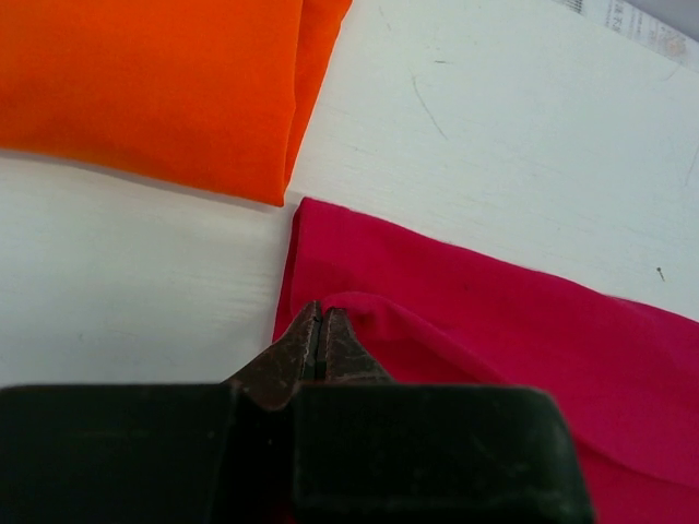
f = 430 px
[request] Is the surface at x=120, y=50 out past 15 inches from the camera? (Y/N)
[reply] N
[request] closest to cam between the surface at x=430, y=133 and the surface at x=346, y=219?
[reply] The surface at x=346, y=219 is nearer.
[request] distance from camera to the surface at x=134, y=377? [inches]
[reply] It's roughly 6.8 inches from the lens.
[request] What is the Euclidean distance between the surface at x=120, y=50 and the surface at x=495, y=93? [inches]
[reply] It's about 8.0 inches.
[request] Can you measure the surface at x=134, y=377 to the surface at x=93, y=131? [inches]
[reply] The distance is about 3.8 inches.
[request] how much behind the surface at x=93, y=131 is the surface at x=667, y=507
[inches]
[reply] Estimated 3.3 inches.
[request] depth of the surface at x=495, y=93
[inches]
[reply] Around 10.2 inches.
